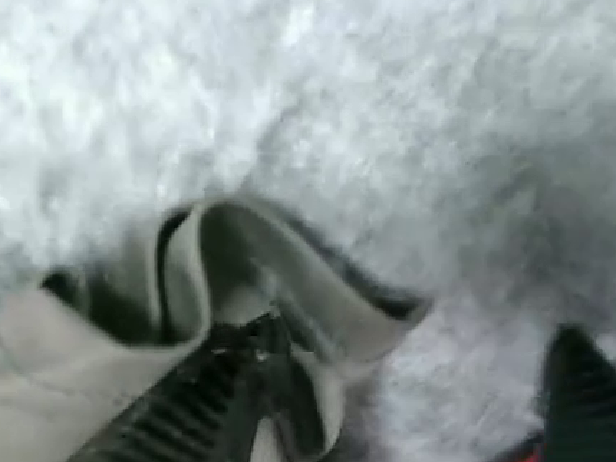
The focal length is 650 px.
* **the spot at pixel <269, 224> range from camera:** 113 millimeters
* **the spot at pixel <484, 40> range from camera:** 92 millimeters
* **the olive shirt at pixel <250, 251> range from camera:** 116 millimeters
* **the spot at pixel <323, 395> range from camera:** 126 millimeters
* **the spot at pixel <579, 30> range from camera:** 90 millimeters
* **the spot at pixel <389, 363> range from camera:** 134 millimeters
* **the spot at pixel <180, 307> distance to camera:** 119 millimeters
